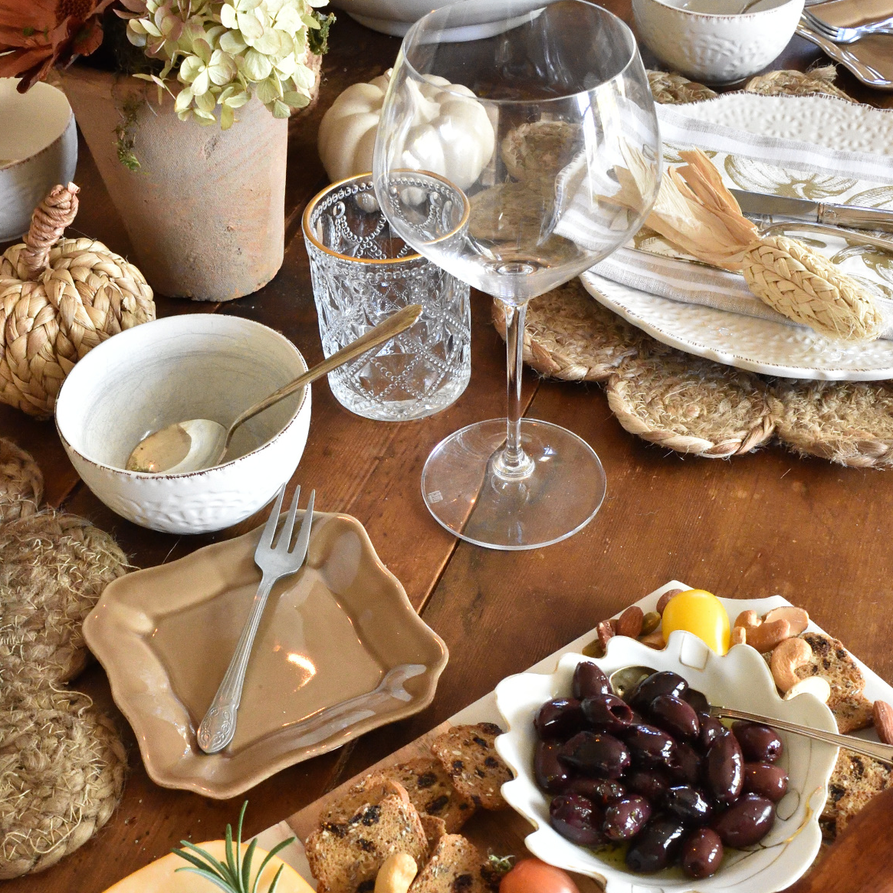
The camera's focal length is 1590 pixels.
Looking at the picture, what's the actual width of the tan glazed square dish at <295, 658>?
Answer:
129 mm
Tell me the distance from the camera to the tan glazed square dish at <295, 658>.
Answer:
627 mm
Find the distance between the white scalloped bowl at <720, 689> and the tan glazed square dish at <295, 658>.
Answer:
166 mm
